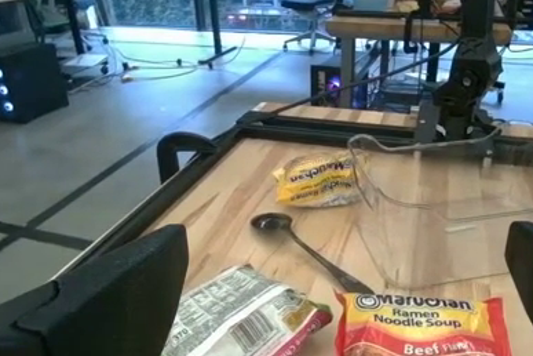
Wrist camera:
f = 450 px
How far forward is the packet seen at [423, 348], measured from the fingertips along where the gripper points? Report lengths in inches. 6.7 in.
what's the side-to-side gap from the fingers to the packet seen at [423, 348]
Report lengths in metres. Right by 0.071 m.
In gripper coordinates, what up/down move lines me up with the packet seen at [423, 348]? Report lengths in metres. Down by 0.186 m.
